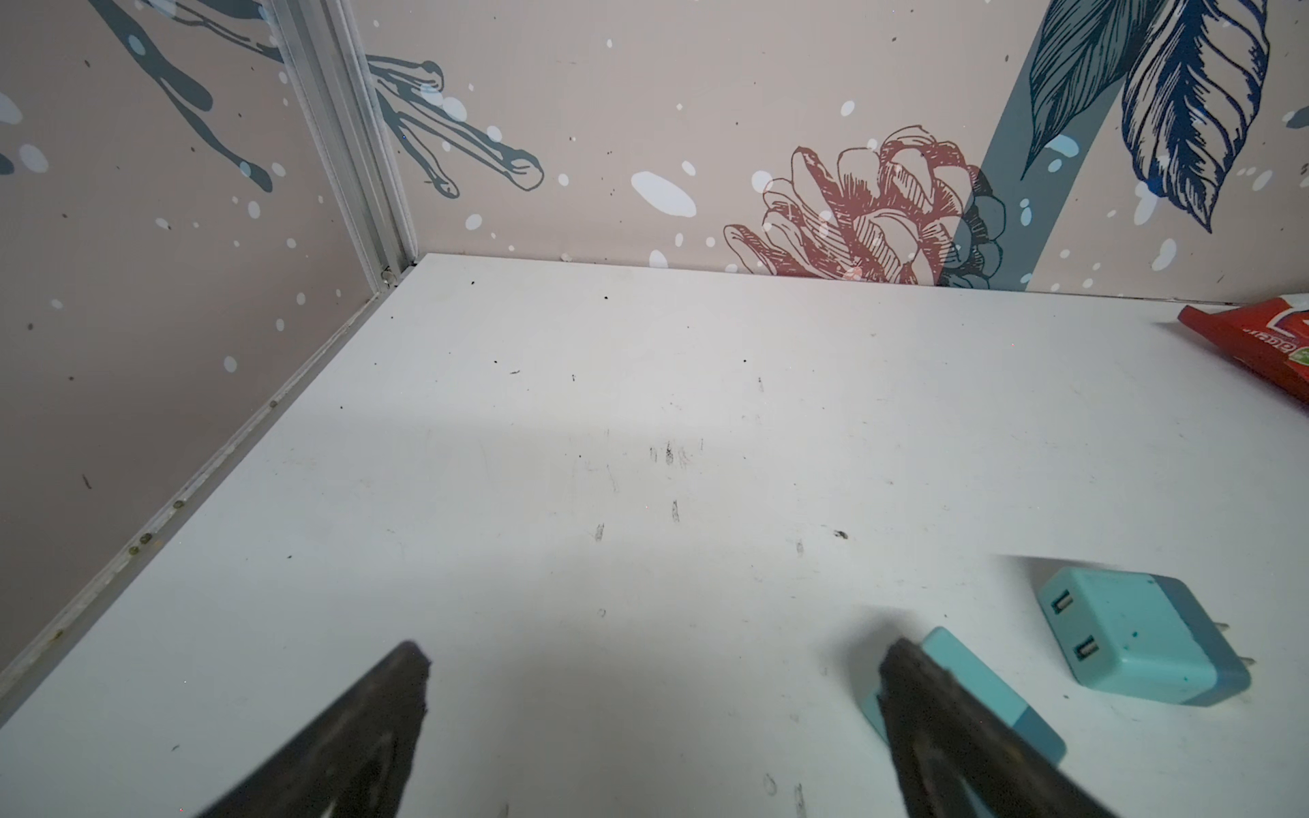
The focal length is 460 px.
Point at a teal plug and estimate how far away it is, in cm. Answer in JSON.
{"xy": [1142, 645], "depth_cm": 17.2}
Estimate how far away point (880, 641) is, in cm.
19.5
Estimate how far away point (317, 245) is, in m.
0.392
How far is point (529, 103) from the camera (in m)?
0.395
